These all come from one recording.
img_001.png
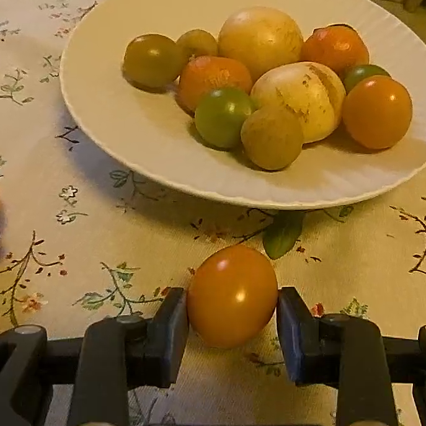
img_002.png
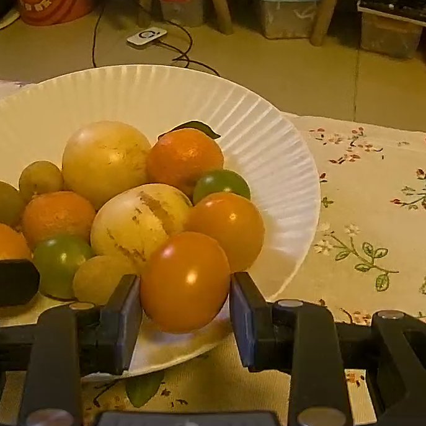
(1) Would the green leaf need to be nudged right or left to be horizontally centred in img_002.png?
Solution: right
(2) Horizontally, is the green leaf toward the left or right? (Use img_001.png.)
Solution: right
